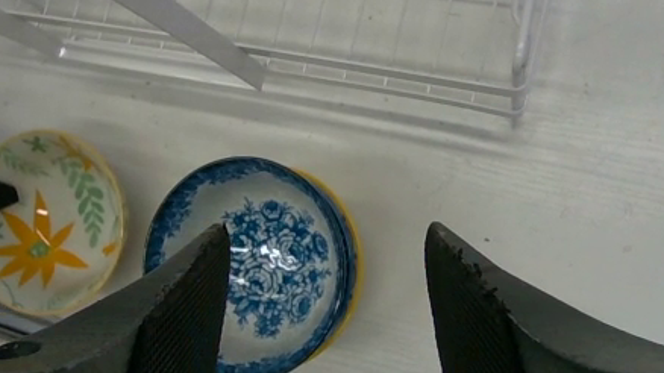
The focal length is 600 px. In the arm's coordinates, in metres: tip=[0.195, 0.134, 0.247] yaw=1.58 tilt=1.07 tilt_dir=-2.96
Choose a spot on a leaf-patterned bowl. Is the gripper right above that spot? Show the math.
Leaf-patterned bowl: at (43, 255)
Where the gripper would land: (442, 242)
Error right in the picture ≈ -0.275 m
Error up in the picture ≈ -0.009 m
Picture right, in the arm's axes = (cos(yaw), sin(yaw)) = (cos(1.58), sin(1.58)) = (-0.009, 1.000)
Picture up, in the arm's axes = (-sin(yaw), cos(yaw)) = (-1.000, -0.009)
Move = error right * picture right + error up * picture up = -0.275 * (-0.009, 1.000) + (-0.009) * (-1.000, -0.009) = (0.011, -0.275) m
New position = tip + move = (0.195, 0.134) + (0.011, -0.275) = (0.206, -0.141) m
Length of the move = sqrt(0.011^2 + (-0.275)^2) = 0.275 m
Lined up (within 0.02 m)? 0.275 >= 0.02, so no
